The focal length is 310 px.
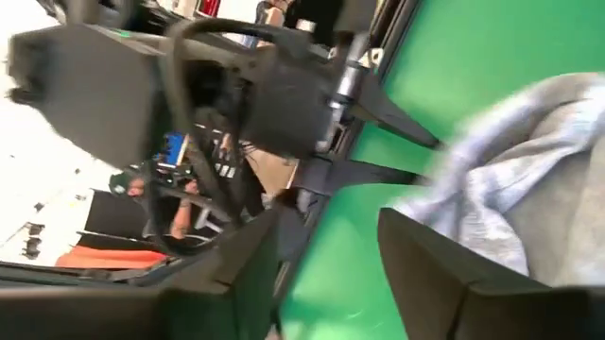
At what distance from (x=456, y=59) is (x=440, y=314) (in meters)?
0.313

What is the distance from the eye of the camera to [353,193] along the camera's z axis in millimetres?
426

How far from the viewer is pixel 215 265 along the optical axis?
6.3 centimetres

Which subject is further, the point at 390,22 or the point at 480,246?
the point at 390,22

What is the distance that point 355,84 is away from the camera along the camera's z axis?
0.201m

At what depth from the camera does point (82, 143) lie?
0.150 m

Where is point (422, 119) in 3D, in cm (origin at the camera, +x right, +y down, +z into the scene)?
(13.2, -5.7, 33.7)

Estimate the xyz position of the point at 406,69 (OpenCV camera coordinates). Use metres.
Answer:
(0.134, -0.129, 0.388)

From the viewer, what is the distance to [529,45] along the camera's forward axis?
24.4 centimetres

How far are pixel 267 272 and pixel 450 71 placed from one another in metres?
0.315

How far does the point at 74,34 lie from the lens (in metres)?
0.139

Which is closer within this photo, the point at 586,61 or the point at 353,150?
the point at 586,61

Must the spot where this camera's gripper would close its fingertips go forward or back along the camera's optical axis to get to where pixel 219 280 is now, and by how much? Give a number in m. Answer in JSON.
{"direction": "back", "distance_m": 0.053}

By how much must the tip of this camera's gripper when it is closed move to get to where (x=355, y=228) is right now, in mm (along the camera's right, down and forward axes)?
(59, 55, 287)

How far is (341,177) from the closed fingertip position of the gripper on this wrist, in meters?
0.106

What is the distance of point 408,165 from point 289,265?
0.287m

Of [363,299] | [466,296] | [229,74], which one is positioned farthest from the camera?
[363,299]

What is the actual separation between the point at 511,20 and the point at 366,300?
0.307 meters

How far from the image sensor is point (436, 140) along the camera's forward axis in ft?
0.849

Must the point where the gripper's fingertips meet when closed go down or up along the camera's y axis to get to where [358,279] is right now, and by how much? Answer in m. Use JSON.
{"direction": "down", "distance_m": 0.109}

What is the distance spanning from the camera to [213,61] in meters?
0.183

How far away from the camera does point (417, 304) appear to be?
8.2 cm

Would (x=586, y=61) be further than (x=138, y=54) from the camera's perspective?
Yes

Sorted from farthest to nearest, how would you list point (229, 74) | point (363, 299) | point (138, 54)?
1. point (363, 299)
2. point (229, 74)
3. point (138, 54)

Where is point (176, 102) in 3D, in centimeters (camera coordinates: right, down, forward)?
(-6.1, -3.4, 15.0)

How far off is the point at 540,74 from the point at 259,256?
26.7 cm

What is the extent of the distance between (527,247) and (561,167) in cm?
5.6
